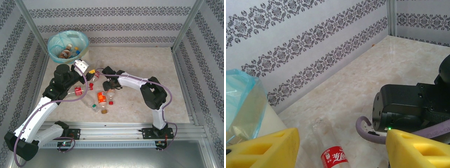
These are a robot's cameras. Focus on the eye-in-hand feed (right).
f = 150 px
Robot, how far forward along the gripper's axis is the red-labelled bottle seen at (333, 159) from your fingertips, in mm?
161 mm.
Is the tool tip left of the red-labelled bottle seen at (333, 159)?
No.
